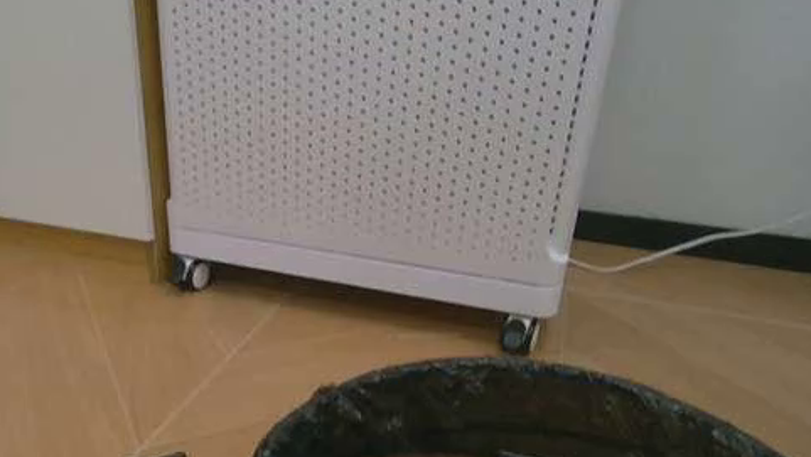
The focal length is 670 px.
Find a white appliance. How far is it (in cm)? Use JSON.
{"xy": [383, 66], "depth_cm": 78.2}
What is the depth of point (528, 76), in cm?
73.2
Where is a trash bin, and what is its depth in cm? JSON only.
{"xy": [402, 442], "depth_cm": 34.5}
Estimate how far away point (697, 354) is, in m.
0.894
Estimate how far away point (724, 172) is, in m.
1.130
